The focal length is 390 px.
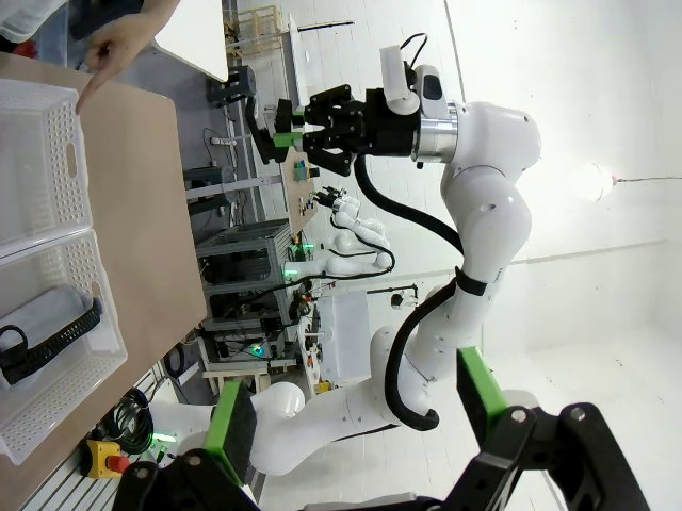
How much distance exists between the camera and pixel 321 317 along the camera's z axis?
2639 millimetres

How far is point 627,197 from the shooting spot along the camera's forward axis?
3360 millimetres

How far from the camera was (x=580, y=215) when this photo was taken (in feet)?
11.545

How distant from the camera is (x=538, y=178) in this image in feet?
11.522

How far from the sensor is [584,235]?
3.558 m

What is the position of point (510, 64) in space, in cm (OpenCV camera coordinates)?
(167.2, -196.5, 326.3)

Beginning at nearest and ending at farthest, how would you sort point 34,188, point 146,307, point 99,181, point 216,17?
point 34,188, point 99,181, point 146,307, point 216,17

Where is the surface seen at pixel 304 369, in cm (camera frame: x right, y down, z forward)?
(-26.8, 74.8, 259.2)

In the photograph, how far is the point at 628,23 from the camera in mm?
2842

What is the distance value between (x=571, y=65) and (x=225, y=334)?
415.2cm

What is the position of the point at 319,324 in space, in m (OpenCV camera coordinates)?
(-0.166, 0.435, 2.658)

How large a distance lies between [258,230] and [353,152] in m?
2.518

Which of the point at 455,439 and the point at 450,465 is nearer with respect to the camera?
the point at 450,465

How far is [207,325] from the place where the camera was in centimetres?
268.4

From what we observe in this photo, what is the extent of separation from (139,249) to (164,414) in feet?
1.350

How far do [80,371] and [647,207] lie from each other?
4.795 m

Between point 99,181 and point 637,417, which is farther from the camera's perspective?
point 637,417

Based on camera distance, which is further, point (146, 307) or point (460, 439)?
point (460, 439)

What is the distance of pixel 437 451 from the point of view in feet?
9.016

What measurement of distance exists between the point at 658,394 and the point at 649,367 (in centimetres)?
45.9

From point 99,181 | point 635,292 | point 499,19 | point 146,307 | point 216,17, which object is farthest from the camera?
point 635,292

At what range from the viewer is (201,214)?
2898 millimetres

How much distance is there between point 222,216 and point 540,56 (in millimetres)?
3488
